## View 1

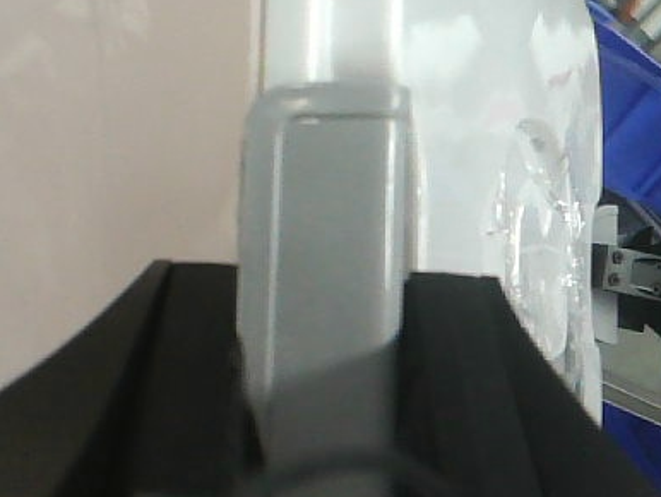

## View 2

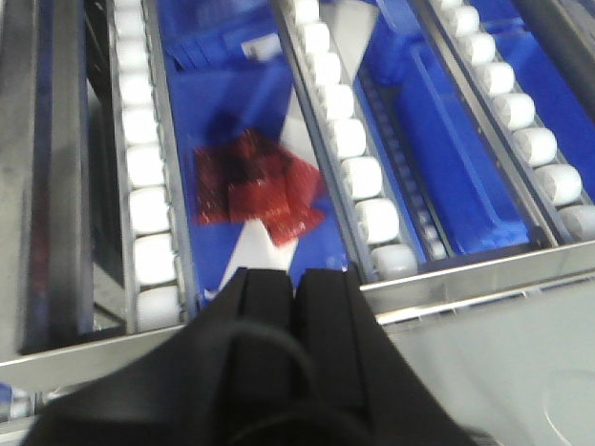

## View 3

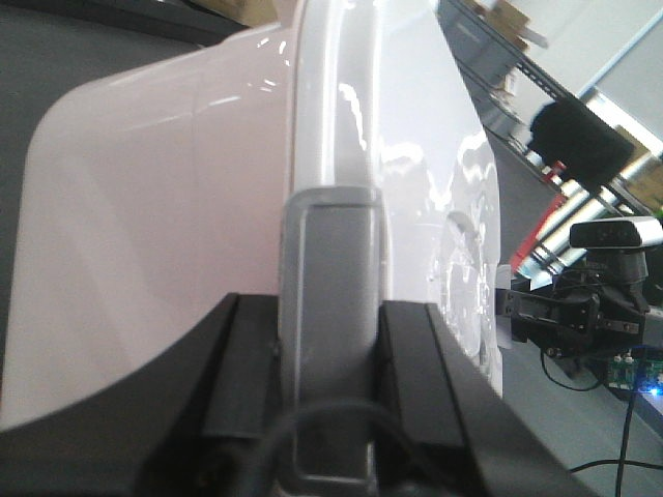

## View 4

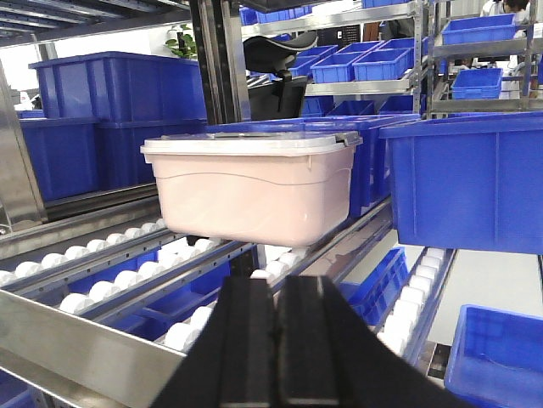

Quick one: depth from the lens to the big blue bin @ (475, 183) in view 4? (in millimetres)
542
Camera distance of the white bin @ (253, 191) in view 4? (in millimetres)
582
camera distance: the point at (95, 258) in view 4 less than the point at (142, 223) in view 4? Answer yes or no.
yes
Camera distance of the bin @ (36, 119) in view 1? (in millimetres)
173
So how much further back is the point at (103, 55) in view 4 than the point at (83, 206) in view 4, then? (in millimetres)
164
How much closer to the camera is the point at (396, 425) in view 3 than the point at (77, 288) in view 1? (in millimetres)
93
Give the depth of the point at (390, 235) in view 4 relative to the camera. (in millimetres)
640
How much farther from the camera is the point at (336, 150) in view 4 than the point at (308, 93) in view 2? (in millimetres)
191
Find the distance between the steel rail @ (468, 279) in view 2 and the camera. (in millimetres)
319
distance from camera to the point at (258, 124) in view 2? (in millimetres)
980
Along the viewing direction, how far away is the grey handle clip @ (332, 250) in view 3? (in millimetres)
100
